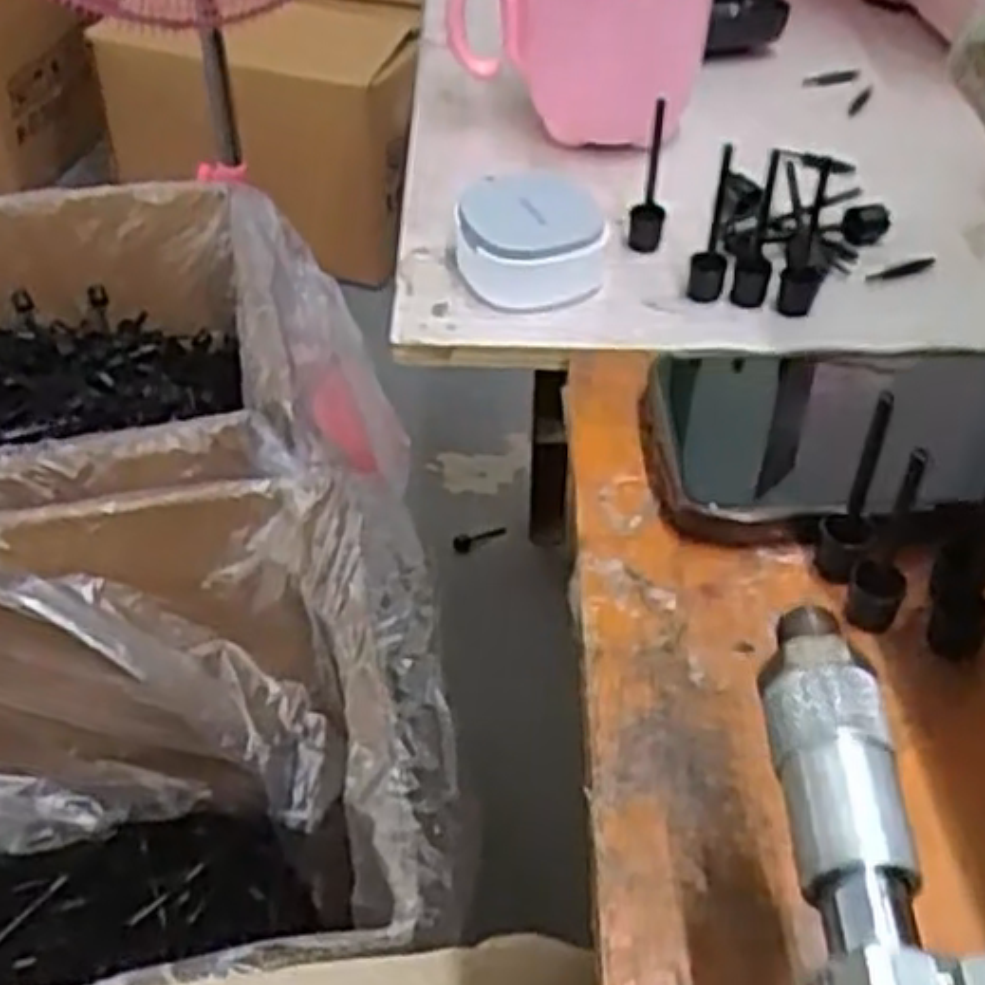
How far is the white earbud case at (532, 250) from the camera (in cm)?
47.3
